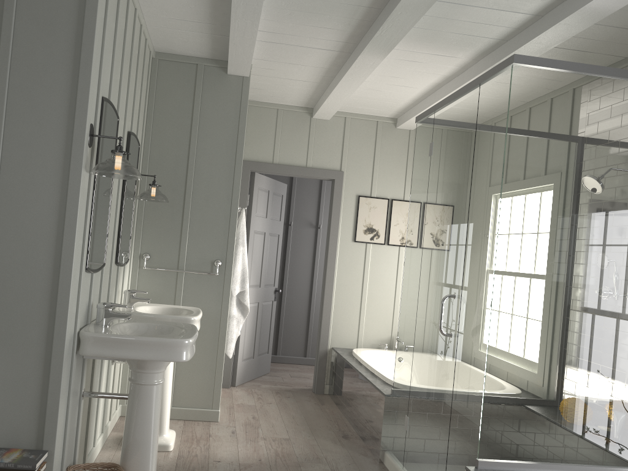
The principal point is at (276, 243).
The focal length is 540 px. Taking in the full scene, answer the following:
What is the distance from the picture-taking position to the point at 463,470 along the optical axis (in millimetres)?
2599

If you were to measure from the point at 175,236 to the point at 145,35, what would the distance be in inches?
56.9

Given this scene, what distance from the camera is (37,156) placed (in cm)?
236

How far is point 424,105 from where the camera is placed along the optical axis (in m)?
4.67

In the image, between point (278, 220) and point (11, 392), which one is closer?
point (11, 392)

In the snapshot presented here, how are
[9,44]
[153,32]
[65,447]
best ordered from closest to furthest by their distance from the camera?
[9,44] < [65,447] < [153,32]

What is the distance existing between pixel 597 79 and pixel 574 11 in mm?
423

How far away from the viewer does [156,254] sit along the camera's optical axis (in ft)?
13.6

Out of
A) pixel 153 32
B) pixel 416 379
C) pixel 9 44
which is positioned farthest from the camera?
pixel 153 32

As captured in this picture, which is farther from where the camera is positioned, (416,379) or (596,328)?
(416,379)

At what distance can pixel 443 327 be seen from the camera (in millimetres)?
2965

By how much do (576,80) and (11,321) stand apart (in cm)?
278

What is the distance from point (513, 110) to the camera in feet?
8.19

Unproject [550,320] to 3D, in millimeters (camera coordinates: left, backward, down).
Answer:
(-1272, -2514, 355)

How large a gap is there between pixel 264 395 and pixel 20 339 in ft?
10.1

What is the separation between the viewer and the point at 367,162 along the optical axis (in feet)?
17.6

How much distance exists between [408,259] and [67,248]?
2184 millimetres

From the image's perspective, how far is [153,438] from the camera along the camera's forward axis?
2.76m

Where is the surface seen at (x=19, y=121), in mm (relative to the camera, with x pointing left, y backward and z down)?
(1111, -2346, -532)

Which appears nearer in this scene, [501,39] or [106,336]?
[106,336]

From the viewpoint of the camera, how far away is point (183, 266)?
13.6ft

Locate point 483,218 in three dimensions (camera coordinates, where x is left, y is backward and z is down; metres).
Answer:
(-1.01, -2.63, -0.13)

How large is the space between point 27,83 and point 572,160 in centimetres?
248
